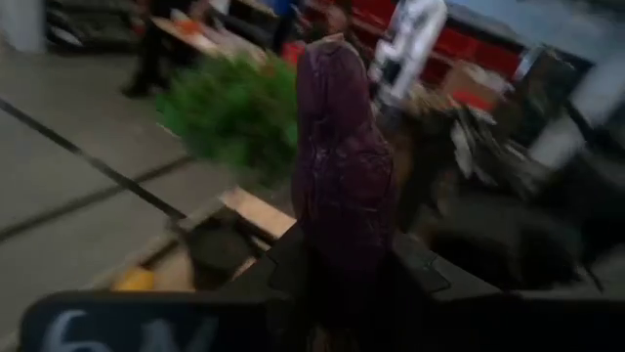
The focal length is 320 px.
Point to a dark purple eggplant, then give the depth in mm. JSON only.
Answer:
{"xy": [341, 167], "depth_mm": 73}

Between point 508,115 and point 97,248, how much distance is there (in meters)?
3.569

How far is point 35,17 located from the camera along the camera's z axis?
9.372 feet

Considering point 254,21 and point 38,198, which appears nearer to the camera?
point 38,198

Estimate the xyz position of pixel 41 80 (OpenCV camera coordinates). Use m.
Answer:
(-2.319, -0.835, 2.658)

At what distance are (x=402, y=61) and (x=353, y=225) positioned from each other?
2.249m

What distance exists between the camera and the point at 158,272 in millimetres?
579

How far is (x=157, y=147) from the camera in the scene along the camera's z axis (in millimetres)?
2476

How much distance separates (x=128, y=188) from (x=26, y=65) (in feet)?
6.368

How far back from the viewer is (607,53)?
13.610ft

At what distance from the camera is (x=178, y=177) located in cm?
225.2

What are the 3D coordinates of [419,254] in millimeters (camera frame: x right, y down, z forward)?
(25, 18, 77)

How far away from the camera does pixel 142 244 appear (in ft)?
5.426

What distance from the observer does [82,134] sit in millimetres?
2256

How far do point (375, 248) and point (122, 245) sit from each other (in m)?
1.851

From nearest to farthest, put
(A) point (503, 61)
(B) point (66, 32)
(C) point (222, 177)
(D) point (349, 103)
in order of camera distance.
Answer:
(D) point (349, 103) → (C) point (222, 177) → (B) point (66, 32) → (A) point (503, 61)

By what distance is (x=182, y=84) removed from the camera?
381 mm

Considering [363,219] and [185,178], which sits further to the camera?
[185,178]
